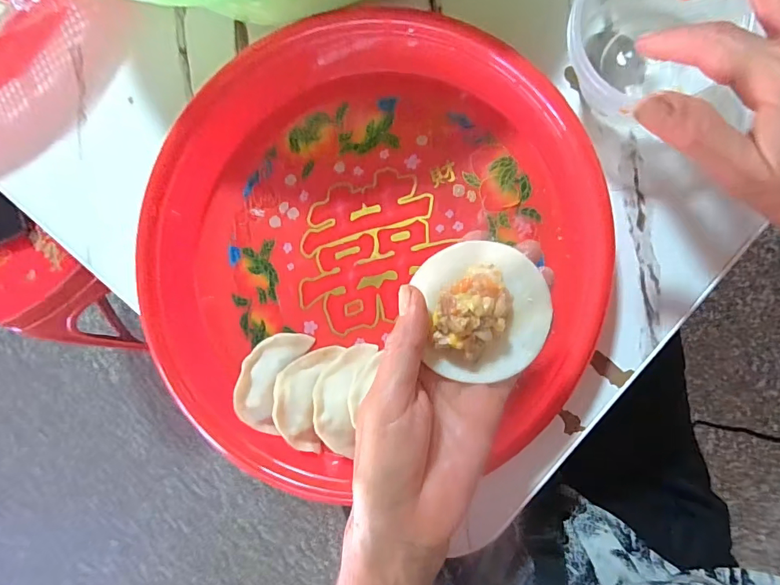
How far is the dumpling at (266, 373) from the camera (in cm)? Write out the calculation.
Edge pixels: (297, 333), (259, 431)
Physical size ≈ 7.6 cm
Apparent size = sqrt((297 - 259)^2 + (431 - 333)^2) = 105 px
Focal length ≈ 440 px
Depth = focal length * physical size / apparent size = 440 * 7.6 / 105 = 31.8 cm
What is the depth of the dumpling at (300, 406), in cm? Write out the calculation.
Edge pixels: (330, 346), (304, 451)
Physical size ≈ 7.8 cm
Apparent size = sqrt((330 - 304)^2 + (451 - 346)^2) = 108 px
Depth = focal length * physical size / apparent size = 440 * 7.8 / 108 = 31.8 cm
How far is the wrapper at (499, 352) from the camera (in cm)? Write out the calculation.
Edge pixels: (480, 240), (481, 384)
Physical size ≈ 7.3 cm
Apparent size = sqrt((481 - 480)^2 + (384 - 240)^2) = 144 px
Depth = focal length * physical size / apparent size = 440 * 7.3 / 144 = 22.3 cm
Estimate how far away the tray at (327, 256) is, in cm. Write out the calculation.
Edge pixels: (349, 9), (349, 503)
Physical size ≈ 34.2 cm
Apparent size = 503 - 9 = 494 px
Depth = focal length * physical size / apparent size = 440 * 34.2 / 494 = 30.5 cm
